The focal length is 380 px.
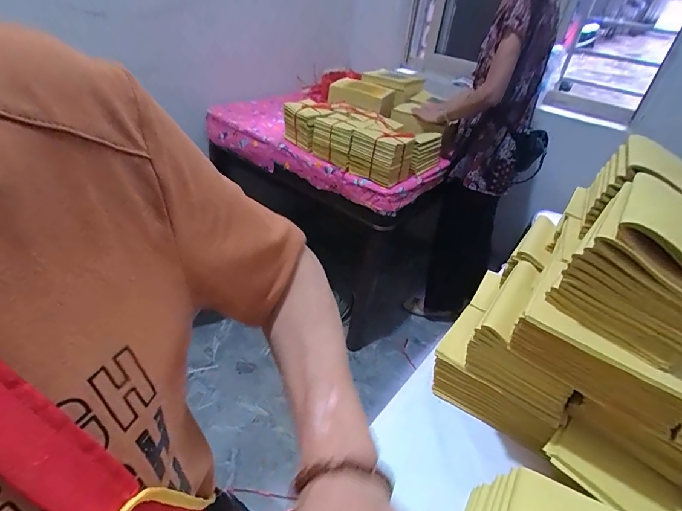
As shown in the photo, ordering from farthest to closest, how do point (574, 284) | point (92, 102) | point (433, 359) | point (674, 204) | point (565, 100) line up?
1. point (565, 100)
2. point (433, 359)
3. point (674, 204)
4. point (574, 284)
5. point (92, 102)

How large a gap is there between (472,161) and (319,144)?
1.849 ft

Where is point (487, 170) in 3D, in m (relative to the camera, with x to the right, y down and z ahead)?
(0.531, -0.308, 1.390)

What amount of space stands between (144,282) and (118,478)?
0.285 ft

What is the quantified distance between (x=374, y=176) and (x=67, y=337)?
119.0cm

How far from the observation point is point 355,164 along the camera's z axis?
1318 mm

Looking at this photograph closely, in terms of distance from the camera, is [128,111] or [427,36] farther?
[427,36]

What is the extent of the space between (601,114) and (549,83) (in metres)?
0.30

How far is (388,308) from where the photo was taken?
2.09m

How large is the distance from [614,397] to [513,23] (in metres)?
1.13

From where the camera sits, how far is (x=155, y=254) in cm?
19.9

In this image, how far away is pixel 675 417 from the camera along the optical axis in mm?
354

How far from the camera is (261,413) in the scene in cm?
146.0

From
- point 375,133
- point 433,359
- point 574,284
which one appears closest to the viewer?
point 574,284

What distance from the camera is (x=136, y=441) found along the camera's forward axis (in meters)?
0.18

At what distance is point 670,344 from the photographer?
34.2 centimetres

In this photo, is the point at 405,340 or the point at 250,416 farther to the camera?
the point at 405,340

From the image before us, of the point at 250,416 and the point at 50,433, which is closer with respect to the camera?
the point at 50,433

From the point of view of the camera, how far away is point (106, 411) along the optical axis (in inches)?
6.48

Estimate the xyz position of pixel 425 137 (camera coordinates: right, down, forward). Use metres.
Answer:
(0.322, -0.448, 1.455)

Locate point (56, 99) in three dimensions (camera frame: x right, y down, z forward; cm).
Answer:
(-11.6, -6.4, 15.6)

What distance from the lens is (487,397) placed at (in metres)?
0.50
